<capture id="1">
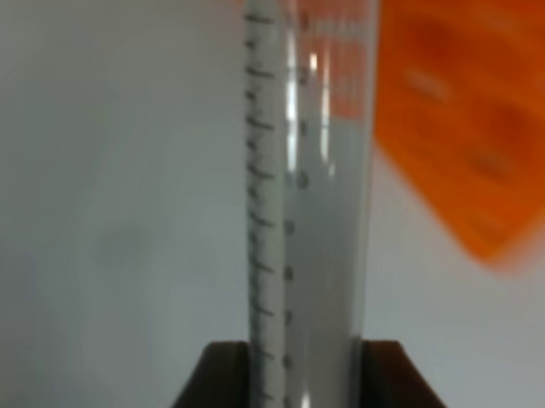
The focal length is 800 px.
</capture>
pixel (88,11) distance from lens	324 mm.
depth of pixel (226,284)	323 mm.
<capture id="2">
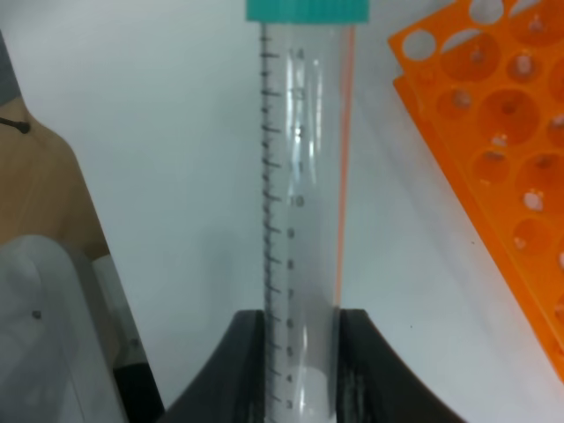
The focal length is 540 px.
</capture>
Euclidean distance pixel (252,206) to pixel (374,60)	107 mm.
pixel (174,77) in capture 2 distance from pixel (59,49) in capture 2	78 mm.
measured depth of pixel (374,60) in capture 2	304 mm.
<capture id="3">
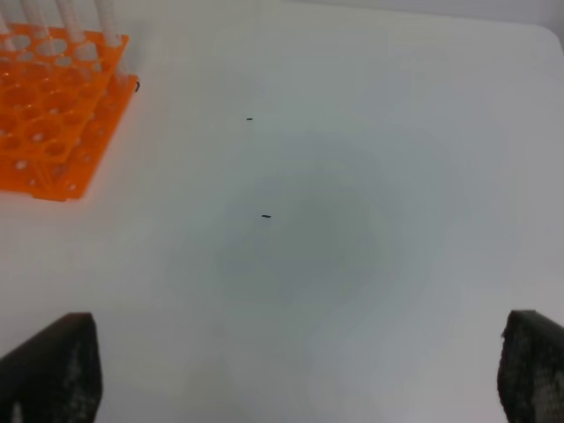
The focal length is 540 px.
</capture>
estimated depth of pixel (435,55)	620 mm.
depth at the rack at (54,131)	454 mm.
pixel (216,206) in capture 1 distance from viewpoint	322 mm.
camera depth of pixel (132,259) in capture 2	311 mm.
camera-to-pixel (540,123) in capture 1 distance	265 mm.
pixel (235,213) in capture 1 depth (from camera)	323 mm.
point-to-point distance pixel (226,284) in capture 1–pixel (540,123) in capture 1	135 mm.
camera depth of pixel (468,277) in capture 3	434 mm.
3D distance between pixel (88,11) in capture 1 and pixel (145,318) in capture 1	126 mm.
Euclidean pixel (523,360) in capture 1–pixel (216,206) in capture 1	134 mm.
